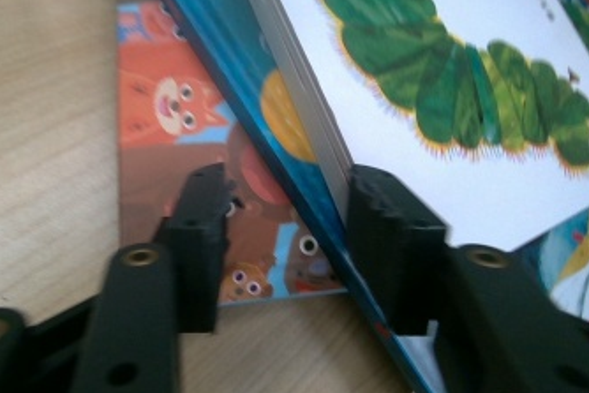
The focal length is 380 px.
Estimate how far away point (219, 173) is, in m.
0.10
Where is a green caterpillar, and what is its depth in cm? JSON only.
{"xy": [487, 97], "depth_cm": 11.3}
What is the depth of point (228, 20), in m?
0.12
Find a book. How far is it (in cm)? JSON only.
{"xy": [180, 133], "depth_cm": 11.7}
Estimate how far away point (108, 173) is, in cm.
12.8
